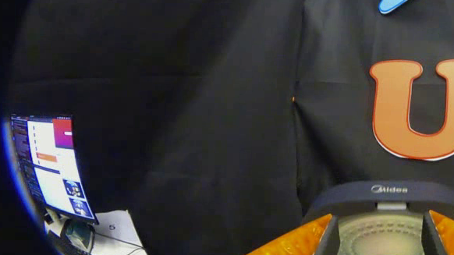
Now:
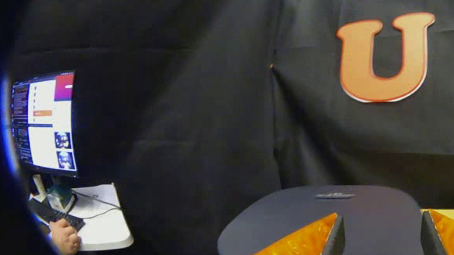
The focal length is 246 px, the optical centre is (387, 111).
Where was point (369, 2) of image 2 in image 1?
[408, 36]
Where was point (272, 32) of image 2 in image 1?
[294, 57]
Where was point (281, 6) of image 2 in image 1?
[303, 27]
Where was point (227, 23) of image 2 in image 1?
[242, 48]
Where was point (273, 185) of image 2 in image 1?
[294, 221]
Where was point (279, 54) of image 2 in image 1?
[302, 87]
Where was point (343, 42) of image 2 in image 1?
[377, 83]
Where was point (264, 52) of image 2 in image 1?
[285, 82]
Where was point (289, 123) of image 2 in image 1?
[312, 163]
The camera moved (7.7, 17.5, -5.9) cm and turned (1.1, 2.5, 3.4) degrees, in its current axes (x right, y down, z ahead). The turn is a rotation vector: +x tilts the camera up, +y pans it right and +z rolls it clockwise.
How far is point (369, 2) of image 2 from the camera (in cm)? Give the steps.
Match in image 1: (408, 36)
Lens distortion: too large to triangulate
Estimated depth ≈ 75.3 cm
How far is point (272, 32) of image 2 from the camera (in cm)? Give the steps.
Match in image 1: (294, 57)
Lens distortion: too large to triangulate
Estimated depth ≈ 84.8 cm
